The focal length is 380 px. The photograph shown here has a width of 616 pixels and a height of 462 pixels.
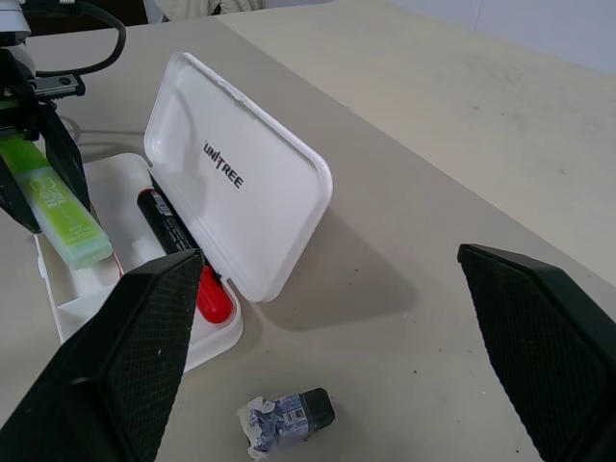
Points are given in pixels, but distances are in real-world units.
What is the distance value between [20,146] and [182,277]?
212mm

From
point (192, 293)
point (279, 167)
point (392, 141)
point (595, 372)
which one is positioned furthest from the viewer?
point (392, 141)

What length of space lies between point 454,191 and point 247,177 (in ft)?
0.604

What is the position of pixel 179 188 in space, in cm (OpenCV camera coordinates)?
(-8.6, -3.0, 26.6)

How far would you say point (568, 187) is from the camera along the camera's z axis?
0.321 m

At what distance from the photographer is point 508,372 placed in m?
0.078

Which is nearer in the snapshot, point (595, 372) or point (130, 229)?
point (595, 372)

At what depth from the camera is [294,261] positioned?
18.9 cm

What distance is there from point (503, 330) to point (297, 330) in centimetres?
14.3

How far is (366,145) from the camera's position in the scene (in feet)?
1.188

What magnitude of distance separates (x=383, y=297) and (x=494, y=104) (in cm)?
32.9

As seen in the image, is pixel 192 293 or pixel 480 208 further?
pixel 480 208

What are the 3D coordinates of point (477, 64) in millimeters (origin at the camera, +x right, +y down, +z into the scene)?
(245, -234, 528)

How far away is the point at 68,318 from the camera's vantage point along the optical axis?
19.5 centimetres

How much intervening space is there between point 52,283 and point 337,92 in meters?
0.357

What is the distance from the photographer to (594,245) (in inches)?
10.56

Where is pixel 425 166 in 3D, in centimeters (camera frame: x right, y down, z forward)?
(11.0, -5.8, 33.9)

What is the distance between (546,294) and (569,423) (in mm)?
21

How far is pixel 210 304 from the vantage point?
0.206 metres

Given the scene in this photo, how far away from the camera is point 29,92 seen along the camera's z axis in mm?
216

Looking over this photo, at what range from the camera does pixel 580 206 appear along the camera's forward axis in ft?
0.988

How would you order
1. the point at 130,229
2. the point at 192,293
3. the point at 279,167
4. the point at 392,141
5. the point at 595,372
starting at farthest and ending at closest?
the point at 392,141 > the point at 130,229 > the point at 279,167 > the point at 192,293 > the point at 595,372

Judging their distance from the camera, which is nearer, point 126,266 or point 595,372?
point 595,372
